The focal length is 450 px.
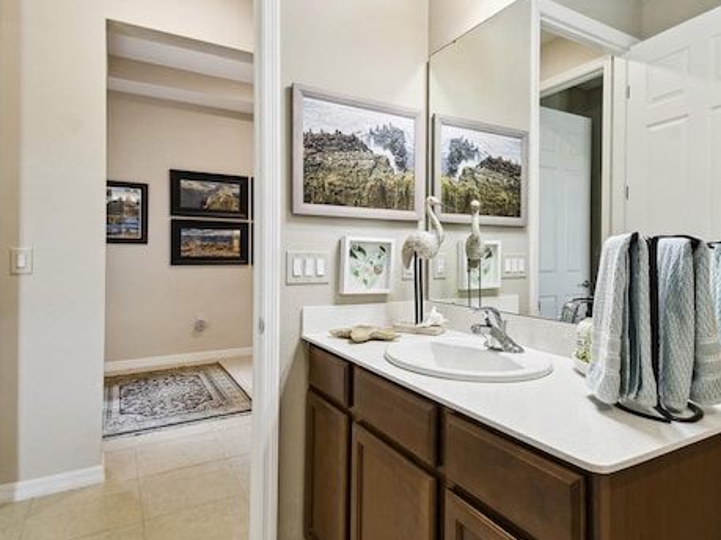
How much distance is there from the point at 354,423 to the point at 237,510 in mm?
1114

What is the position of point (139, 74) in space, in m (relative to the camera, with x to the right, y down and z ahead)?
(-1.82, -1.63, 3.91)

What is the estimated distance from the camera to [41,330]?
2.41 meters

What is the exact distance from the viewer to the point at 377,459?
1.31m

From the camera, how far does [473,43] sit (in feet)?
5.78

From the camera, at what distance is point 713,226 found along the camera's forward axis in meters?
1.03

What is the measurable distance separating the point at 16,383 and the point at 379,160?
2.05m

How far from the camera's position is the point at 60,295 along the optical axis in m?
2.44

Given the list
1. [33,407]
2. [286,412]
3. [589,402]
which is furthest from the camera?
[33,407]

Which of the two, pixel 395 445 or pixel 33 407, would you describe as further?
pixel 33 407

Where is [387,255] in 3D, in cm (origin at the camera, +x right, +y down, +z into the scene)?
(12, -7, 192)

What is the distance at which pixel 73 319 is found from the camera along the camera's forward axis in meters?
2.47

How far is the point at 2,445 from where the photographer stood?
238 cm

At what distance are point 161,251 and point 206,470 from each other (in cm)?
265

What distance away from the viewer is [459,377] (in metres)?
1.15

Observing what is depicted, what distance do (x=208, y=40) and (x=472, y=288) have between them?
215 cm

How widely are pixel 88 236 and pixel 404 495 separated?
6.99 feet

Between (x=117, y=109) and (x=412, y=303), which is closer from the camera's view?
(x=412, y=303)

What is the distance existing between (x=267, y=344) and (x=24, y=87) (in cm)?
184

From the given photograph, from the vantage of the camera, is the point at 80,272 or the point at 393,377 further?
the point at 80,272

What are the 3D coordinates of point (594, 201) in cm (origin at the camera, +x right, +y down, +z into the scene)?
(73, -21, 134)

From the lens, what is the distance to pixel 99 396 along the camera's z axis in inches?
100

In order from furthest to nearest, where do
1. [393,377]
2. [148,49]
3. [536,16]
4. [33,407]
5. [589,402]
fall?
[148,49], [33,407], [536,16], [393,377], [589,402]
